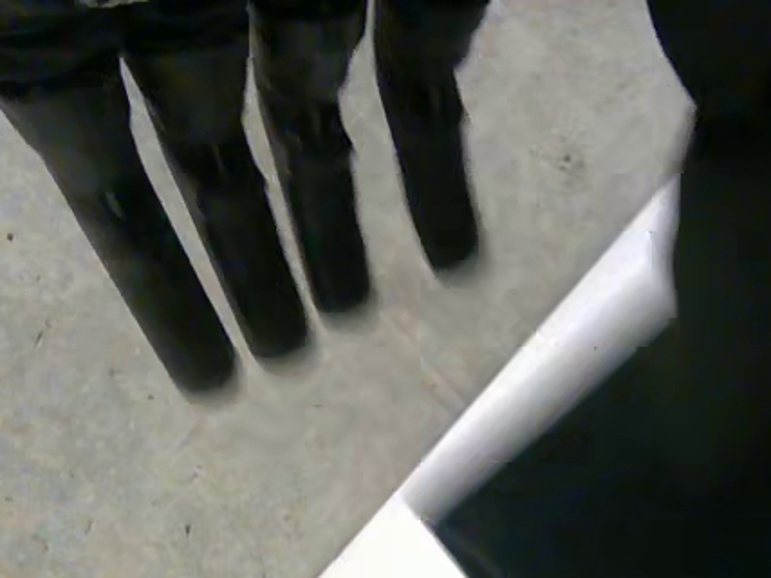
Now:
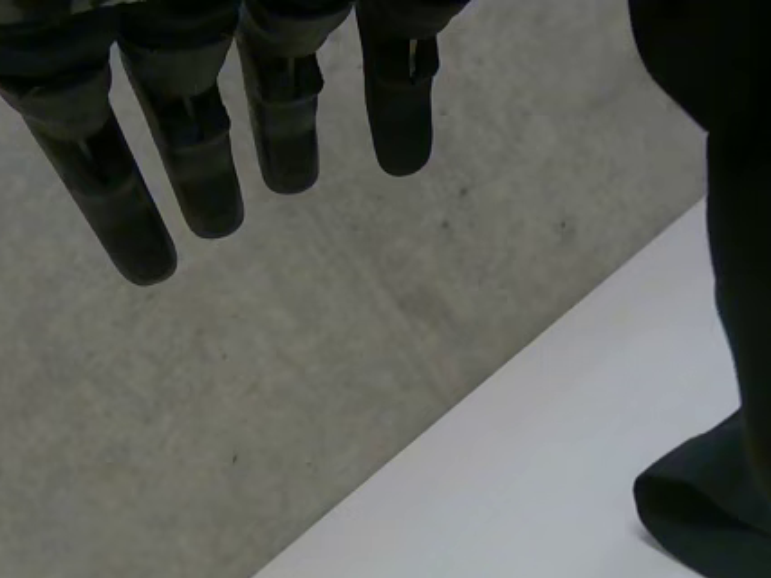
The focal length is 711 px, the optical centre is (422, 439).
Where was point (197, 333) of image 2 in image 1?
[109, 373]
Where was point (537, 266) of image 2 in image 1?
[542, 216]
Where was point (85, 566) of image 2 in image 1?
out of view
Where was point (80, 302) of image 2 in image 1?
out of view
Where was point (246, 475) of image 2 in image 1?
[206, 546]
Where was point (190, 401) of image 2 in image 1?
[115, 463]
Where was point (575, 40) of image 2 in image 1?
out of view
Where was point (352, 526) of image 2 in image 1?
out of view
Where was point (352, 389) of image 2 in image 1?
[327, 412]
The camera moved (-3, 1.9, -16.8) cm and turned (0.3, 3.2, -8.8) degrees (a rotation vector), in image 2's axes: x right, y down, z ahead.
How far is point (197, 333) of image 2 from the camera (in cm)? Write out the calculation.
Match in image 1: (109, 373)
Lens distortion: small
With the camera's turn undone = (109, 373) rotated by (-0.3, -3.2, 8.8) degrees = (75, 324)
Disparity in x = 75 - 197 = -122 px
Pixels from centre = 75 - 422 = -347 px
Depth = (focal length × move right - pixels from centre × move ahead) / disparity = (711 × (-3) - (-347) × (-16.8)) / (-122) = (-2133 - 5829.6) / (-122) = -7962.6 / (-122) = 65.3 cm
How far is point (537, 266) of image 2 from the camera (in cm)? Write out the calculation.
Match in image 1: (542, 216)
Lens distortion: small
With the camera's turn undone = (542, 216) rotated by (-0.3, -3.2, 8.8) degrees = (533, 240)
Disparity in y = 240 - 266 = -26 px
Pixels from centre = 240 - 439 = -199 px
Depth = (focal length × move down - pixels from centre × move ahead) / disparity = (711 × 1.9 - (-199) × (-16.8)) / (-26) = (1350.9 - 3343.2) / (-26) = -1992.3 / (-26) = 76.6 cm
